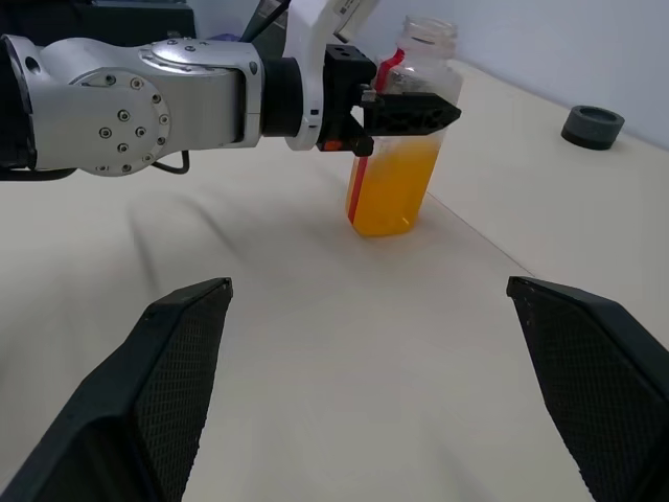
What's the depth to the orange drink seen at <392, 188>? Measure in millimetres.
It's 312 millimetres away.

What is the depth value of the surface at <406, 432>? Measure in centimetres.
Estimated at 21 centimetres.

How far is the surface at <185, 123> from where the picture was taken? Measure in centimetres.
About 23 centimetres from the camera.

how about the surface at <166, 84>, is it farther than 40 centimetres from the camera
No

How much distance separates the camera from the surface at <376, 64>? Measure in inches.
Roughly 10 inches from the viewpoint.

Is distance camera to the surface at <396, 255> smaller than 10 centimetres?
No

